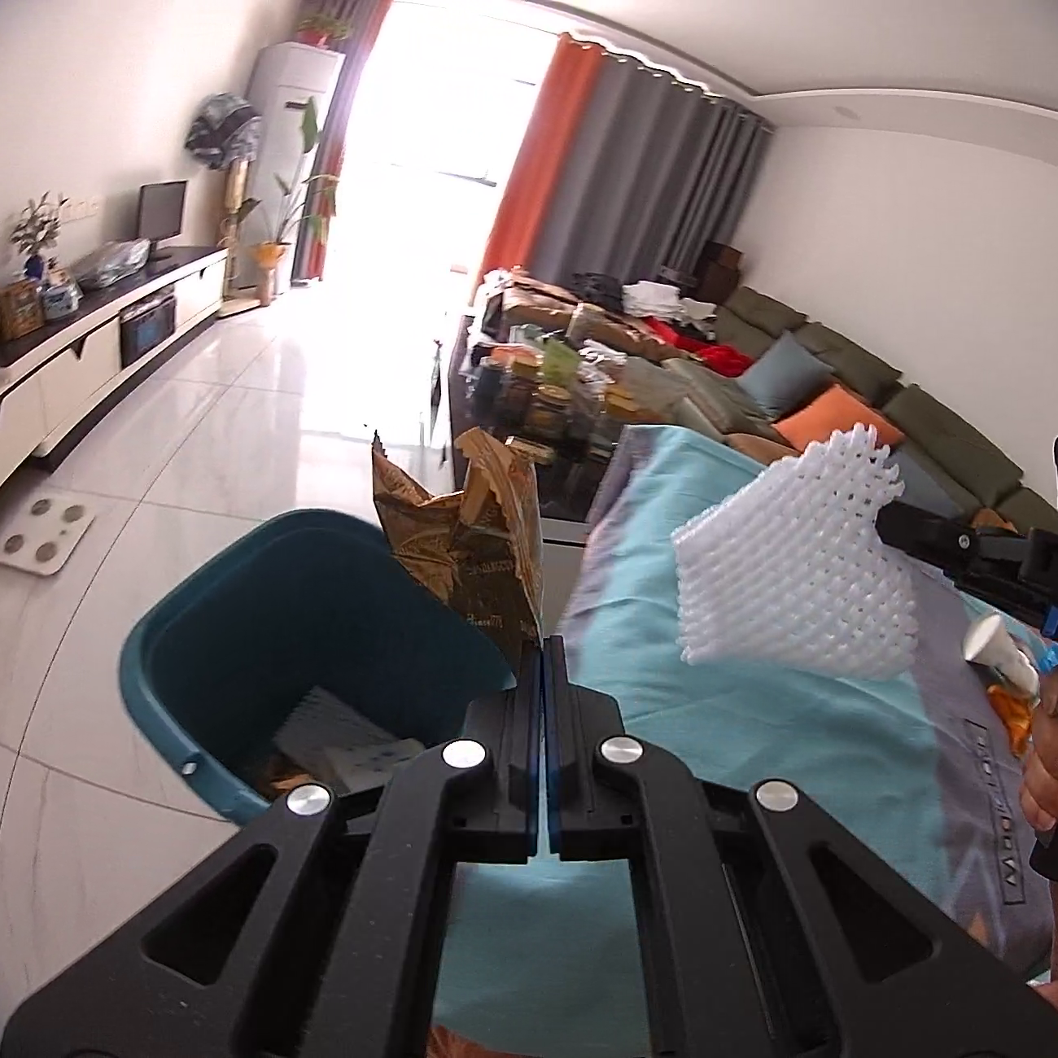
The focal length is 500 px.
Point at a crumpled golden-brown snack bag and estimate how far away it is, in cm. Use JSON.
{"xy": [462, 538], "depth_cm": 13.2}
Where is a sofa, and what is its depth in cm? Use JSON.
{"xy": [857, 375], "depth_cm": 172.1}
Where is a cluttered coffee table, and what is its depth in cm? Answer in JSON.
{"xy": [548, 383], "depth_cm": 104.9}
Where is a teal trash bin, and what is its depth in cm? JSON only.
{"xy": [222, 619], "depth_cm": 24.1}
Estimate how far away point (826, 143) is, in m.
2.003
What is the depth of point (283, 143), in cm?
183.7
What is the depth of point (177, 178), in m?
1.427
